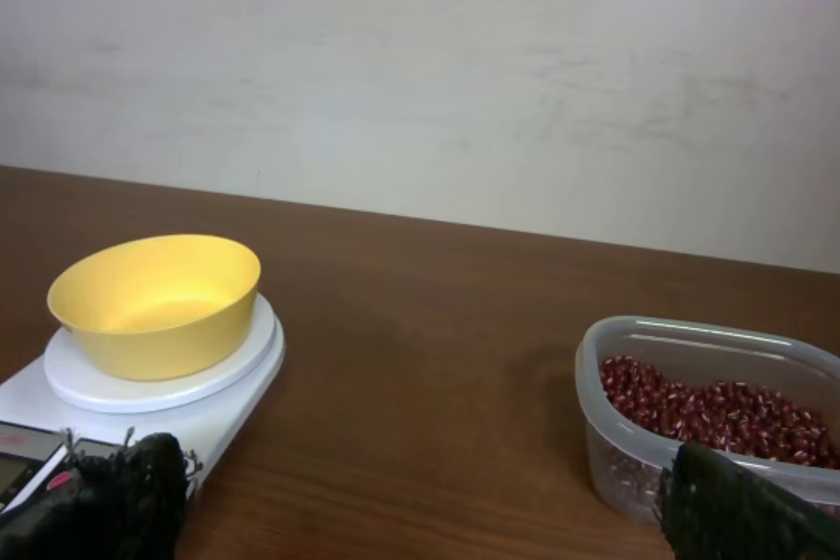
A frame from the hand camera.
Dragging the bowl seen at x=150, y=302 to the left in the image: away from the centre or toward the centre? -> away from the centre
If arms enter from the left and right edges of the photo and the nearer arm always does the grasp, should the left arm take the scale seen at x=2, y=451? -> yes
